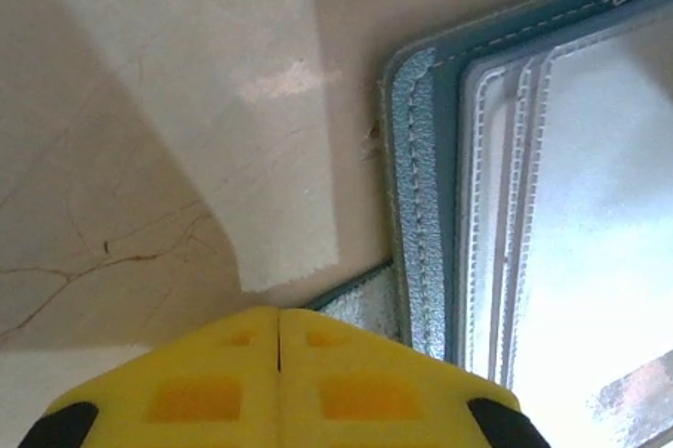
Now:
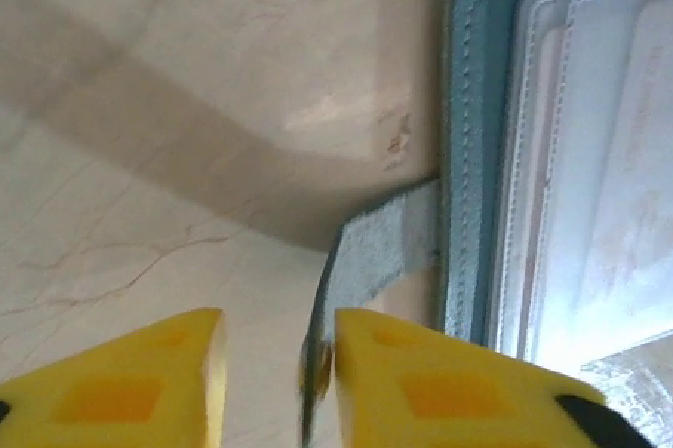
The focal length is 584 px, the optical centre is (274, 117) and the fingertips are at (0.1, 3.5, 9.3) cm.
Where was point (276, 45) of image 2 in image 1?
out of view
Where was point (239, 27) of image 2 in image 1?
out of view
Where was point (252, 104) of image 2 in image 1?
[196, 71]
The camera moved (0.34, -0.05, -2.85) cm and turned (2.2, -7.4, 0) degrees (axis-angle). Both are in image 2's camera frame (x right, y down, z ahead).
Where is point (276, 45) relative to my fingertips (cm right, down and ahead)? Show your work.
In image 1: out of view, so can't triangulate
Depth by eye: about 9.8 cm
Right of the camera = (x - centre x) * depth / focal length = (276 - 274) * 9.8 / 584 = 0.0 cm
Down from the camera = (y - centre y) * depth / focal length = (45 - 117) * 9.8 / 584 = -1.2 cm
From the fingertips = (right, down, depth) - fingertips = (0.0, -1.2, 9.8) - (0.1, 3.5, 9.3) = (-0.1, -4.7, 0.5) cm
If I closed now, would that point be between the fingertips? no
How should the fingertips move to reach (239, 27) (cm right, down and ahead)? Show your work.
In image 1: out of view, so can't triangulate
Depth by eye: about 9.4 cm
Right of the camera = (x - centre x) * depth / focal length = (239 - 274) * 9.4 / 584 = -0.6 cm
Down from the camera = (y - centre y) * depth / focal length = (27 - 117) * 9.4 / 584 = -1.4 cm
From the fingertips = (right, down, depth) - fingertips = (-0.6, -1.4, 9.4) - (0.1, 3.5, 9.3) = (-0.7, -4.9, 0.1) cm
If I closed now, would that point be between the fingertips? no
